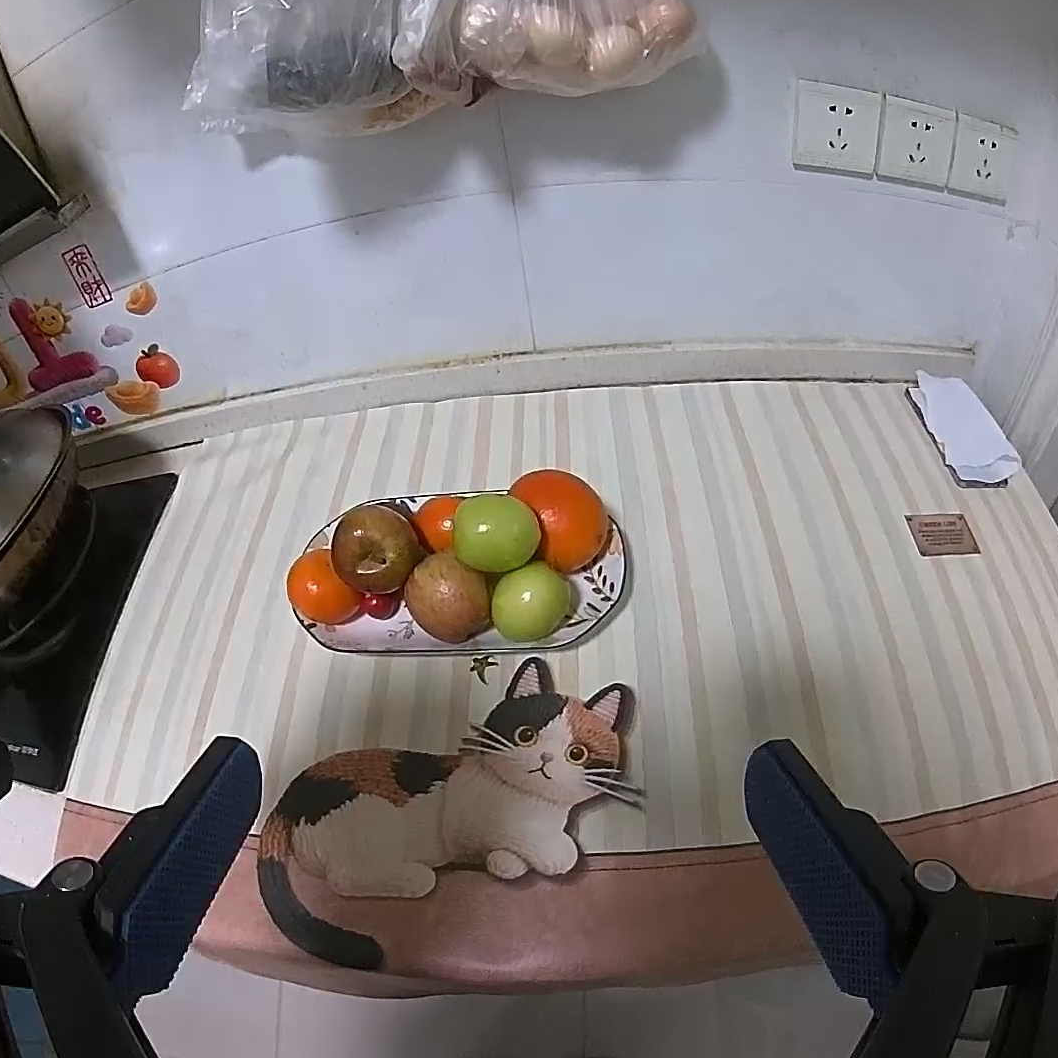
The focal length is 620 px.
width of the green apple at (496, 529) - 5.9 cm
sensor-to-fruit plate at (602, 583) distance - 47.8 cm
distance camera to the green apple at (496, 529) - 42.3 cm
